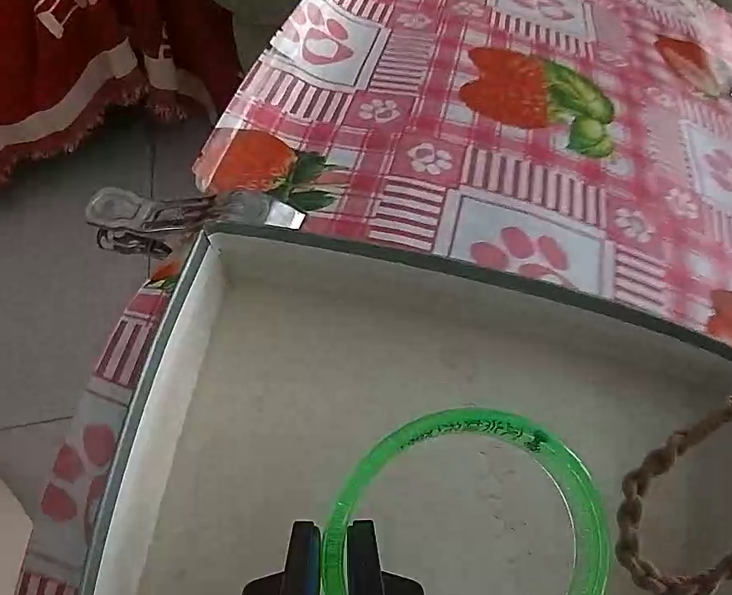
1. Does the camera see the point at <458, 167> from a shorter distance than the point at <44, 149>?
yes
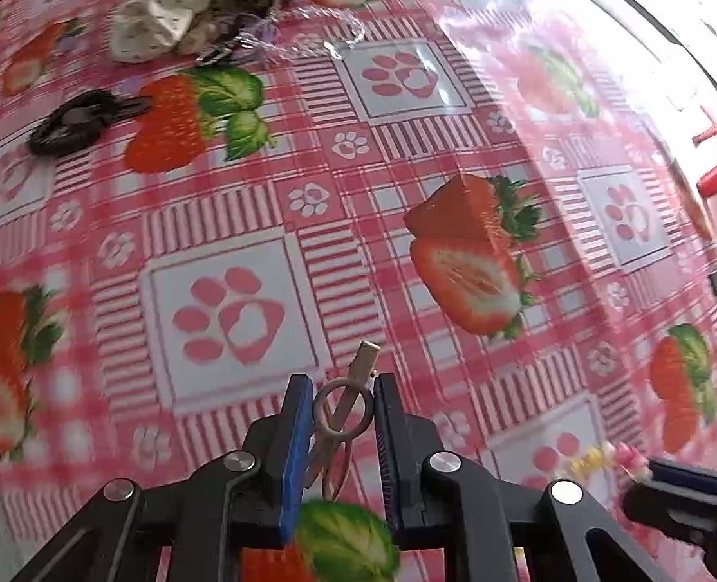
2. Does the camera see the point at <155, 397> from a shorter distance than the point at <224, 185>?
yes
